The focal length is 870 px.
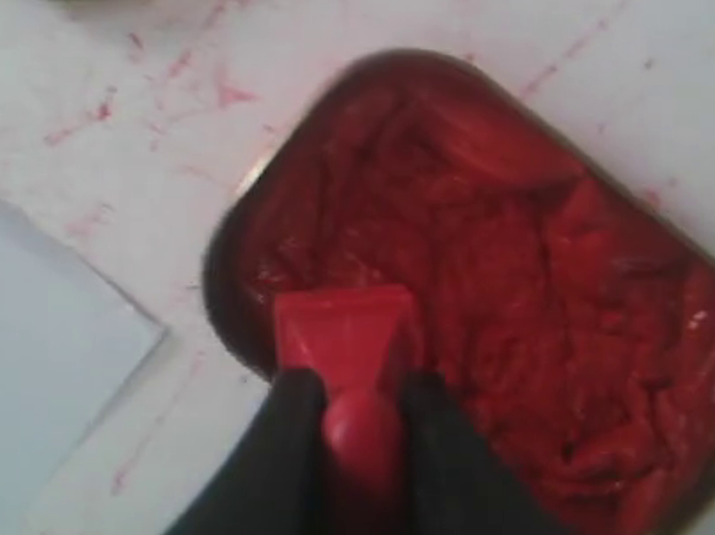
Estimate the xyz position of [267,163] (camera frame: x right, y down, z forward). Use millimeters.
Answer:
(-22, -25, 208)

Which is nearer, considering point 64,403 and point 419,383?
point 419,383

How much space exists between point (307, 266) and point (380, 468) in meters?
0.10

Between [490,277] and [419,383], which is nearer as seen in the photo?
[419,383]

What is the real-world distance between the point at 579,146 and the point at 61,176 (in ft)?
0.41

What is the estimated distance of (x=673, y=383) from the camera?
0.21 m

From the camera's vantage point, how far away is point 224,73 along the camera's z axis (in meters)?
0.21

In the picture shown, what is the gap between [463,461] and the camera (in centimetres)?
9.8

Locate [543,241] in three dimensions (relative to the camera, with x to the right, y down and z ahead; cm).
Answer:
(4.3, -0.6, 20.2)

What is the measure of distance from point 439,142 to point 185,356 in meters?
0.08

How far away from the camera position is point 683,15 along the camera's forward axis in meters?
0.21

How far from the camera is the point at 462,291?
0.667 feet

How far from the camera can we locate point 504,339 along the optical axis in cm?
20.5

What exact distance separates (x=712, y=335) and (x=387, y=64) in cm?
9.7

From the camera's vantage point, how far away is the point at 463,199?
0.656 feet

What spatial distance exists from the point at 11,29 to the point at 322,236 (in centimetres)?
8.9

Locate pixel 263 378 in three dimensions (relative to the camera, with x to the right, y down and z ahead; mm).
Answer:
(-22, 26, 207)

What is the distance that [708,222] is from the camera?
213 mm

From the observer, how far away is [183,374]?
217mm

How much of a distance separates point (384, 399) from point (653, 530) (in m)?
0.13

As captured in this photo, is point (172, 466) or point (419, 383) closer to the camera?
point (419, 383)
